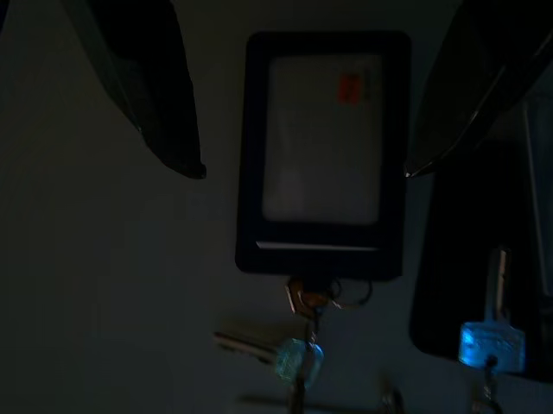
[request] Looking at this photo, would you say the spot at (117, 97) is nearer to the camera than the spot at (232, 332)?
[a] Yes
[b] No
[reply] a
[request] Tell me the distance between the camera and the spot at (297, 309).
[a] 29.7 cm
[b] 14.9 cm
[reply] b
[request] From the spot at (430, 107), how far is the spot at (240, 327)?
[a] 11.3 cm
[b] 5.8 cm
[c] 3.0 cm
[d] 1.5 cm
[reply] a
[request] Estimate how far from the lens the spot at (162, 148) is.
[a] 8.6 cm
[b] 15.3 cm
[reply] a
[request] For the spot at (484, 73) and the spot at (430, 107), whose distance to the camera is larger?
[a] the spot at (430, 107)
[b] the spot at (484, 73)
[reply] a
